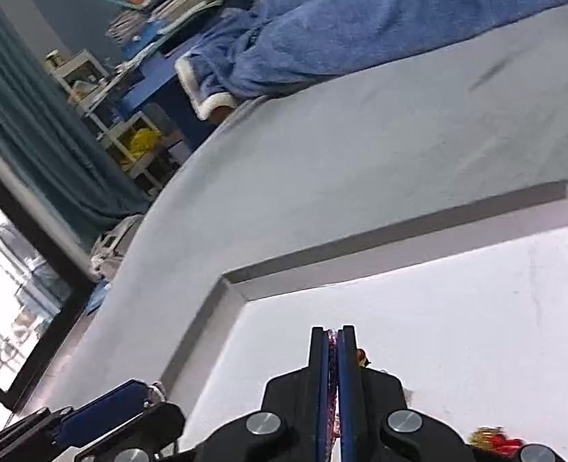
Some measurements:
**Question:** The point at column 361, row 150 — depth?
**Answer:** 49.5 cm

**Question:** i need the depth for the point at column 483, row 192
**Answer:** 30.3 cm

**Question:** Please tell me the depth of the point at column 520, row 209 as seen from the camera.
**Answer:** 22.0 cm

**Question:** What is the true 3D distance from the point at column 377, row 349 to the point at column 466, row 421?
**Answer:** 8.1 cm

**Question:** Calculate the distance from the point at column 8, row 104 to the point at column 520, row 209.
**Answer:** 219.0 cm

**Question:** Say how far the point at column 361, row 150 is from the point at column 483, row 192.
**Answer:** 21.3 cm

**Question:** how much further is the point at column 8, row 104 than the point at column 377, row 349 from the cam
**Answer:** 143.4 cm

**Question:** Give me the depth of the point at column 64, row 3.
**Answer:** 188.7 cm

